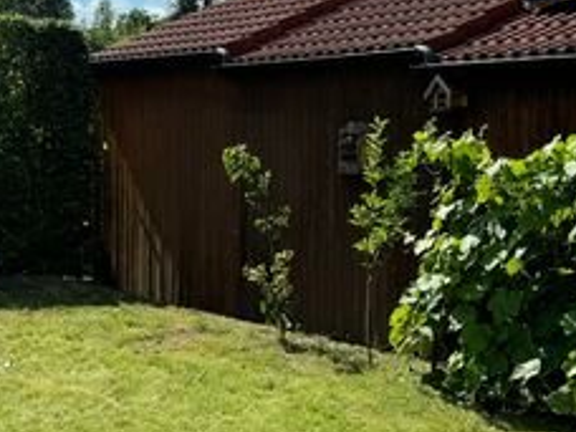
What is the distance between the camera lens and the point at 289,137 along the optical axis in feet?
37.7

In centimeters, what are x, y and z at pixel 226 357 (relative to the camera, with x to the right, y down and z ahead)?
(-50, 114, 940)

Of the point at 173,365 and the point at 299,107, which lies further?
the point at 299,107

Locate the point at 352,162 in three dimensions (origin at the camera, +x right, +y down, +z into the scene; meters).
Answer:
(0.58, -0.48, 10.66)

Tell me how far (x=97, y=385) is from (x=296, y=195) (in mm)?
3655

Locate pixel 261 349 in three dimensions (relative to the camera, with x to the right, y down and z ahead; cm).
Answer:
(-22, 113, 983)

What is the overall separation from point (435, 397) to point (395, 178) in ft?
6.17

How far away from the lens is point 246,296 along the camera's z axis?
12026mm

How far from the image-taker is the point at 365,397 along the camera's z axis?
8117 mm

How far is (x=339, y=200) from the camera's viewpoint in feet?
35.6

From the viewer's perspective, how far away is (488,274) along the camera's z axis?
799 cm

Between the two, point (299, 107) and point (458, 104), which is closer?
point (458, 104)

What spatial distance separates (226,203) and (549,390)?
5224 mm

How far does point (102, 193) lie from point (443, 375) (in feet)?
22.7

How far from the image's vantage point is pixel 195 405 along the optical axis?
7756 millimetres

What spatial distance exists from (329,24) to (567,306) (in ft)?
17.4

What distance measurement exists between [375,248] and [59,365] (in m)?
2.64

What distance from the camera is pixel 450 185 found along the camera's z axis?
8698 millimetres

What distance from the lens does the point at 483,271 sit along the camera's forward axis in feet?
26.3

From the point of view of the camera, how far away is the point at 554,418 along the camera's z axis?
7.81m
